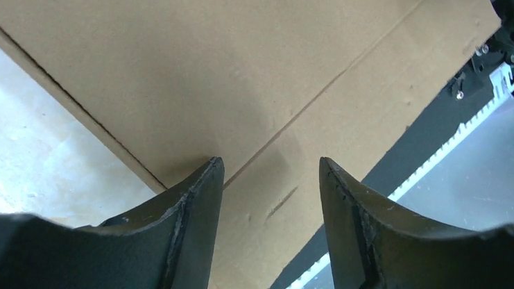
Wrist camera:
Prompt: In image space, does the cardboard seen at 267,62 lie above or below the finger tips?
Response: above

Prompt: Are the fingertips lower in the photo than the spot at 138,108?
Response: yep

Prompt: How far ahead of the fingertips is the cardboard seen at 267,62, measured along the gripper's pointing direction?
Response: ~45 millimetres

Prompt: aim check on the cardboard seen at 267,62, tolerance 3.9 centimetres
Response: yep

